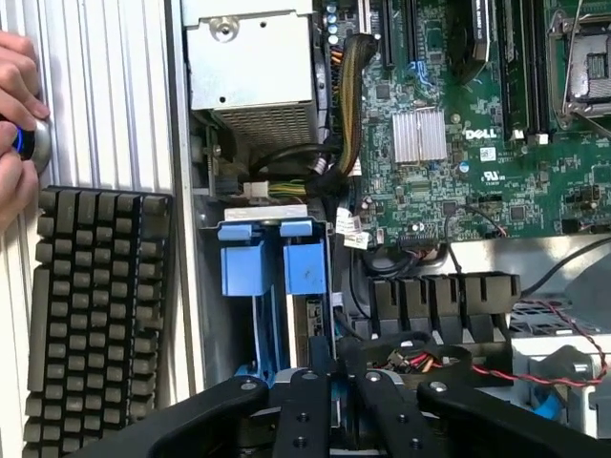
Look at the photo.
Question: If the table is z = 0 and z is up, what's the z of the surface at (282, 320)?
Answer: About 10.9cm

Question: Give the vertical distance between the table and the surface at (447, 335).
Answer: About 9.3cm

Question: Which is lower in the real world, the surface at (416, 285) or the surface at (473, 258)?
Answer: The surface at (473, 258)

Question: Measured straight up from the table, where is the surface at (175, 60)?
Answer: About 17.2cm

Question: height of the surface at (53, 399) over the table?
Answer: About 3.0cm

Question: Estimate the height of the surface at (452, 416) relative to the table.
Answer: About 26.0cm

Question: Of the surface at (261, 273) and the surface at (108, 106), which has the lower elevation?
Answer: The surface at (108, 106)

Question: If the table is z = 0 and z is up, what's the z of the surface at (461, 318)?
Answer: About 8.6cm

